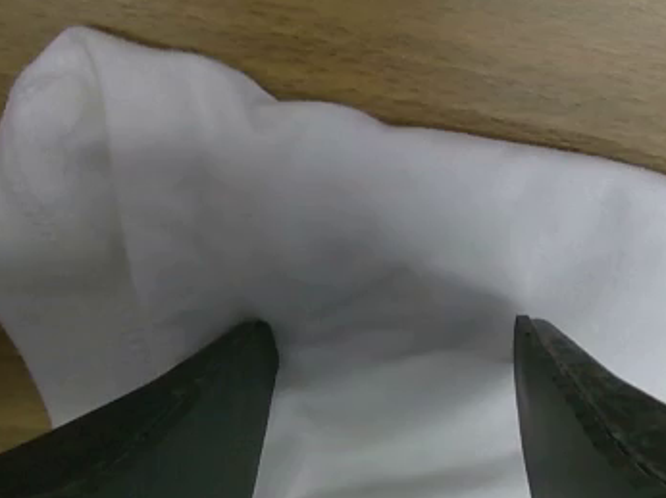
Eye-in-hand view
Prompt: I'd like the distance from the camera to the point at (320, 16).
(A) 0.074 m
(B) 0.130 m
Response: B

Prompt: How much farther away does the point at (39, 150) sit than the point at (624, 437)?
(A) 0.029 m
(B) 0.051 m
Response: B

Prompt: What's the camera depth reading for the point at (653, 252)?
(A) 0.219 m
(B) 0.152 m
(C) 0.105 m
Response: B

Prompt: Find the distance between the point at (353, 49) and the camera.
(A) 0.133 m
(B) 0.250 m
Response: A

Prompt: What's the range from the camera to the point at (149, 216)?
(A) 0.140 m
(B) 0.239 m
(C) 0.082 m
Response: A

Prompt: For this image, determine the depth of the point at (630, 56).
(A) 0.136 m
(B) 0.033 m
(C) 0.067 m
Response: A

